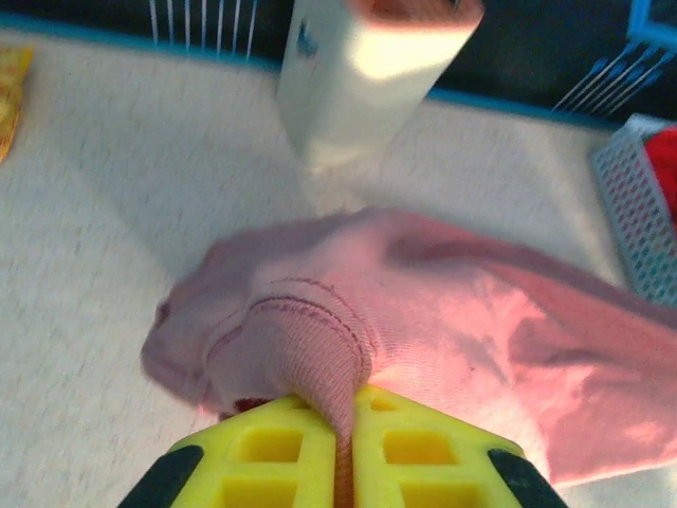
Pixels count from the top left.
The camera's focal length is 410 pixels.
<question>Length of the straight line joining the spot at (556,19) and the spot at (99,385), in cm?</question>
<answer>65.7 cm</answer>
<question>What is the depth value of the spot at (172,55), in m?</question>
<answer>0.485 m</answer>
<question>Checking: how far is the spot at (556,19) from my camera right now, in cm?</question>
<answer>52.4 cm</answer>
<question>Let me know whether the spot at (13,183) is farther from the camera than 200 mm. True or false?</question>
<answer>true</answer>
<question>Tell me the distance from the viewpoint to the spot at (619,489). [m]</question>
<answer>0.441 m</answer>
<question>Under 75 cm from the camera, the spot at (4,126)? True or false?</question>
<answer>true</answer>
